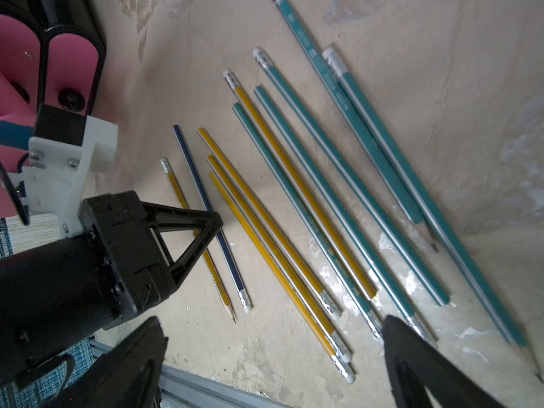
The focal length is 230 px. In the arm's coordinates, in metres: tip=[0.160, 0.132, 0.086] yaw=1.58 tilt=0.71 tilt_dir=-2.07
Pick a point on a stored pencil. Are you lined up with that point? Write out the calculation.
Stored pencil: at (343, 367)
Where the gripper would land if lowered straight down: (337, 273)
Gap right in the picture ≈ 0.005 m
Gap up in the picture ≈ -0.064 m
Picture right, in the arm's axes = (cos(yaw), sin(yaw)) = (cos(1.58), sin(1.58)) = (-0.009, 1.000)
Picture up, in the arm's axes = (-sin(yaw), cos(yaw)) = (-1.000, -0.009)
Move = gap right × picture right + gap up × picture up = 0.005 × (-0.009, 1.000) + (-0.064) × (-1.000, -0.009) = (0.064, 0.006) m
Target = tip + move = (0.160, 0.132) + (0.064, 0.006) = (0.224, 0.138) m
Distance to move = √(0.064² + 0.006²) = 0.064 m
Lined up (within 0.02 m)? 0.064 ≥ 0.02, so no
